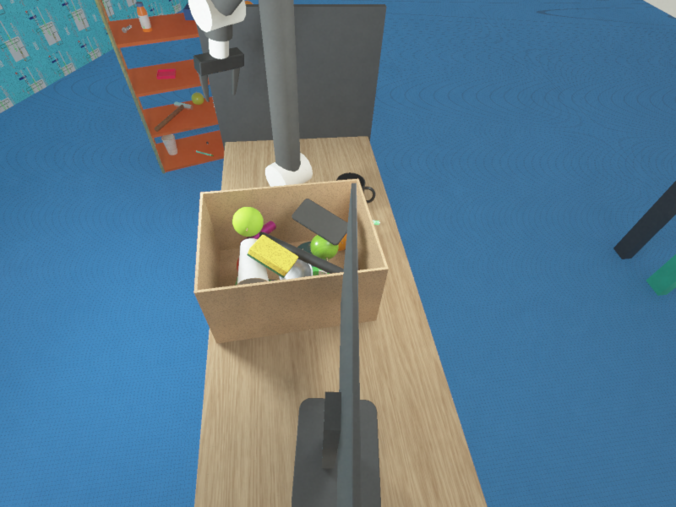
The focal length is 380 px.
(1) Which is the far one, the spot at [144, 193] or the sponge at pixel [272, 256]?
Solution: The spot at [144, 193].
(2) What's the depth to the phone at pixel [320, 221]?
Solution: Approx. 0.953 m.
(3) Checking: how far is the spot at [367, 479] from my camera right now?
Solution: Approx. 0.745 m.
